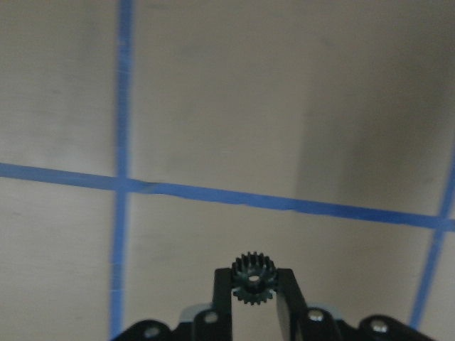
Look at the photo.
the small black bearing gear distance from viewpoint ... 142mm
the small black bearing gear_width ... 19mm
